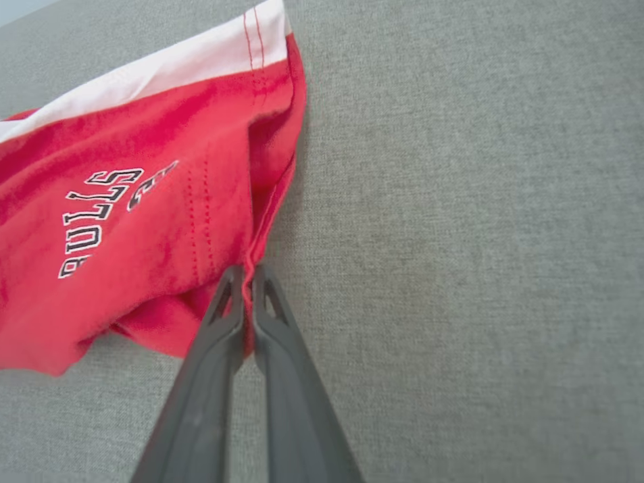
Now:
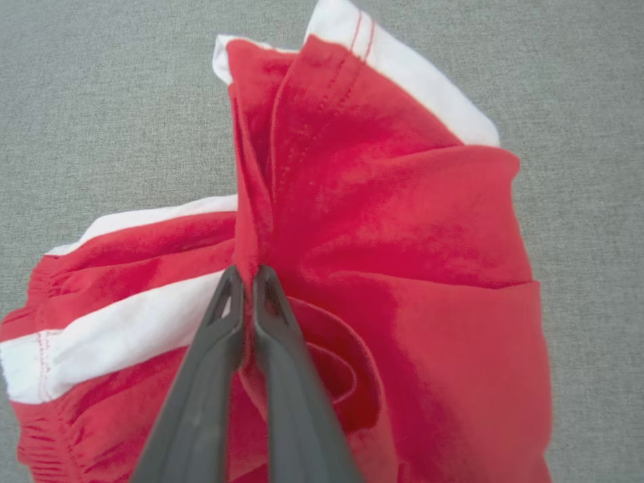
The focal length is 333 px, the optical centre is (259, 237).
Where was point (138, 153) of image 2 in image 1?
hidden
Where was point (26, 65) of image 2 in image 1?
[78, 53]
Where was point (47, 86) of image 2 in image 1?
[95, 68]
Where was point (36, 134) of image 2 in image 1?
hidden
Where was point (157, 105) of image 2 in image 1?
hidden
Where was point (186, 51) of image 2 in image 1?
[225, 19]
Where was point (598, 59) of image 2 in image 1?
out of view
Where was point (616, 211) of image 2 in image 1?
out of view
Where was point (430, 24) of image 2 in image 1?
out of view
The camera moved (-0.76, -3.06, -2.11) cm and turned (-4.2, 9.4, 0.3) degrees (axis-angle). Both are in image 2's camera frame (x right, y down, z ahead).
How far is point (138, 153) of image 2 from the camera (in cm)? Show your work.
Match in image 1: hidden, so can't triangulate
Depth ≈ 18.4 cm
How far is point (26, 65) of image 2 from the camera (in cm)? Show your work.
Match in image 1: (78, 53)
Lens distortion: too large to triangulate
Depth ≈ 22.6 cm
